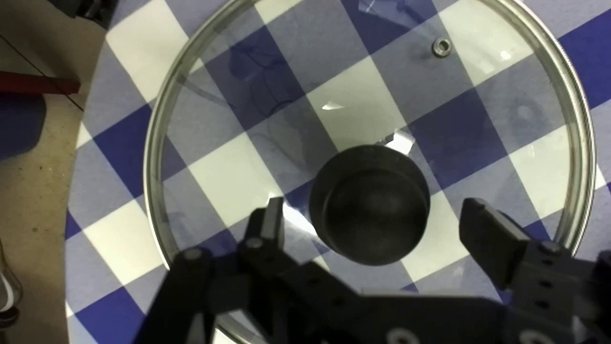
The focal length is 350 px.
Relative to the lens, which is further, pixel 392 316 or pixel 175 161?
pixel 175 161

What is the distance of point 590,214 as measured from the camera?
0.185m

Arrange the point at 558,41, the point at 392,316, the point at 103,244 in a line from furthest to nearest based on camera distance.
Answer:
1. the point at 103,244
2. the point at 558,41
3. the point at 392,316

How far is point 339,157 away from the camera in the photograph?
6.50 inches

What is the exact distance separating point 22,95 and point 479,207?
1009mm

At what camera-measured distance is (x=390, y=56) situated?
186mm

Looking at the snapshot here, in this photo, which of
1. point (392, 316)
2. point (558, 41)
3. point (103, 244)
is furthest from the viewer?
point (103, 244)

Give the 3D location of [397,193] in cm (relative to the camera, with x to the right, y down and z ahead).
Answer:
(3.8, 0.9, 14.5)

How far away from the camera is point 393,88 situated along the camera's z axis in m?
0.189

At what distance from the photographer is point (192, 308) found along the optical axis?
88 mm

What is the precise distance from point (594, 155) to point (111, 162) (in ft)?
0.871

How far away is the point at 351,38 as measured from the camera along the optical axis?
18.5 centimetres

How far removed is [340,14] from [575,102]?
0.128 meters

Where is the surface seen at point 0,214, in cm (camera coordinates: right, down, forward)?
(-83.2, 11.3, 95.1)

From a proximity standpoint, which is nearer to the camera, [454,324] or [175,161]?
[454,324]

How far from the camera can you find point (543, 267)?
10.0 cm

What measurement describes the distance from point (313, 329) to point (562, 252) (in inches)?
3.52

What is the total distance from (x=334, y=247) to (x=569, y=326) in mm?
89

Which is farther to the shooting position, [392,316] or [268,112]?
[268,112]

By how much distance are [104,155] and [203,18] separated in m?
0.098

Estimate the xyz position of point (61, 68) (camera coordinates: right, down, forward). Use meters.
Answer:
(-0.591, -0.251, 0.842)

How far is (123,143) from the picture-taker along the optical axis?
20.4 centimetres

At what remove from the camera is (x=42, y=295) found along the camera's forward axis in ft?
3.293
